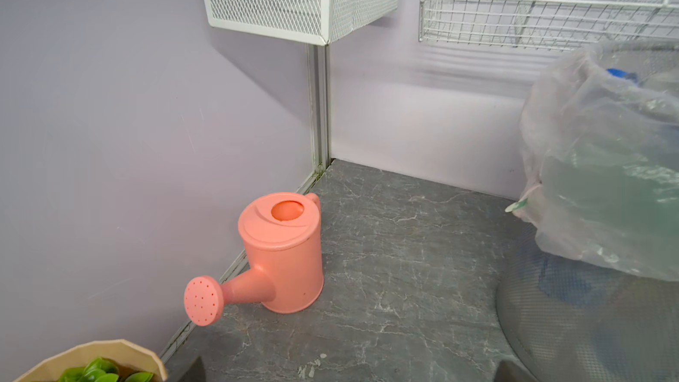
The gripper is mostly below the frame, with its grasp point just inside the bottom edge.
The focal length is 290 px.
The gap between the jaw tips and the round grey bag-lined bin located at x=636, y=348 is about 28.1 centimetres.
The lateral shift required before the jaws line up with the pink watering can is 6.9 centimetres to the left.
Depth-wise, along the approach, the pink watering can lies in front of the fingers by 23.6 centimetres.
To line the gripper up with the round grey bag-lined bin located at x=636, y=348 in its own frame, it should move 24.0 centimetres to the right and 10.7 centimetres down.
